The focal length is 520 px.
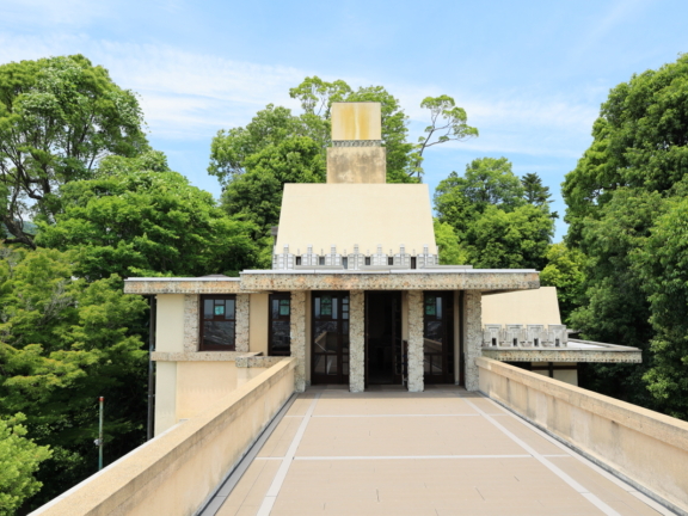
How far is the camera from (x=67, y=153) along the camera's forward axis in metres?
35.3

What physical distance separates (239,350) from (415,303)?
6.11m

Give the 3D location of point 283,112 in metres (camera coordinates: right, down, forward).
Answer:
(-5.19, -12.52, 45.24)

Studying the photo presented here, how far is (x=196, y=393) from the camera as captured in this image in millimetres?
17143

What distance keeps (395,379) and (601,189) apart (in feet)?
67.0

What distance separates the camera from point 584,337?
25.2 metres

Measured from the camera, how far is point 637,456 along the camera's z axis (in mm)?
6205

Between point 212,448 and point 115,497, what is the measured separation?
2418 millimetres

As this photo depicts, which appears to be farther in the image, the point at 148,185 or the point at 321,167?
the point at 321,167

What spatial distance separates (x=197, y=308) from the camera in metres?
17.2

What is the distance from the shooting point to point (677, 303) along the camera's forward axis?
53.0ft

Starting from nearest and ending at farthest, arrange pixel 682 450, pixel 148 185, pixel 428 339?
pixel 682 450 → pixel 428 339 → pixel 148 185

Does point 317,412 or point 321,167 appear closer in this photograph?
point 317,412

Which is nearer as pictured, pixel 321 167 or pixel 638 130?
pixel 638 130

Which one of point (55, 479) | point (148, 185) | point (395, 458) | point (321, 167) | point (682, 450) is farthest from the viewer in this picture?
point (321, 167)

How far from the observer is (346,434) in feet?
30.0

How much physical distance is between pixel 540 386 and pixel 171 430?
632 centimetres

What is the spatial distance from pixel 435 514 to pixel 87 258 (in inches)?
901

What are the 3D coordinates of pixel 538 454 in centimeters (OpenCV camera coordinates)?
(287, 291, 766)

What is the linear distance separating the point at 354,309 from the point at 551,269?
27437 millimetres

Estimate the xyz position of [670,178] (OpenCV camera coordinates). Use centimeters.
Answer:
(1353, -329, 2132)

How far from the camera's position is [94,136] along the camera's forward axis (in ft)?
115

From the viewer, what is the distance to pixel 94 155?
119ft
